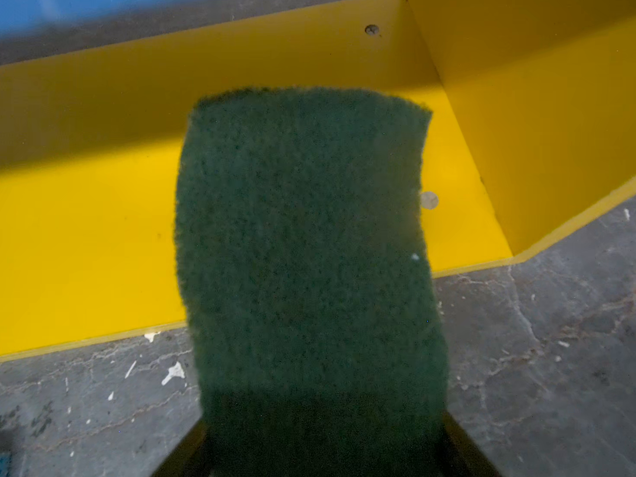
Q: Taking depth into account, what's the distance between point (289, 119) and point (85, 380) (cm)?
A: 15.7 cm
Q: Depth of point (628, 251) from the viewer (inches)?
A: 5.6 in
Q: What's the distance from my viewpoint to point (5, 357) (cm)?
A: 14.7 cm
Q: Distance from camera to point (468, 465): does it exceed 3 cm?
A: yes
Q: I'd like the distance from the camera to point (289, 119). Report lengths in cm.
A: 7.8 cm
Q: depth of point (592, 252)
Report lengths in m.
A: 0.143 m
